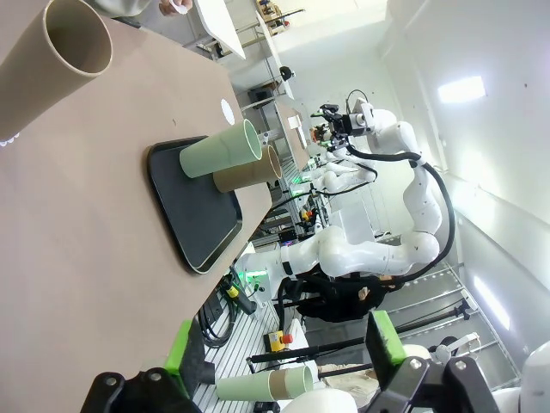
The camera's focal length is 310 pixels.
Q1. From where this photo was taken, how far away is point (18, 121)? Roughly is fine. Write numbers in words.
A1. Two hundred nineteen millimetres.

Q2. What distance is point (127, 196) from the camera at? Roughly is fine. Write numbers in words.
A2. Four hundred forty-seven millimetres.

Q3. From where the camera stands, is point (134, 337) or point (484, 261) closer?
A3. Point (134, 337).

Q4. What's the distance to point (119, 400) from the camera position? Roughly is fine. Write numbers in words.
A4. Eighty-two millimetres.

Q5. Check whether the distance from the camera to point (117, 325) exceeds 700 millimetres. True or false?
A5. False.

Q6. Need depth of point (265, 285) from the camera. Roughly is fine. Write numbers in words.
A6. One thousand one hundred twenty millimetres.

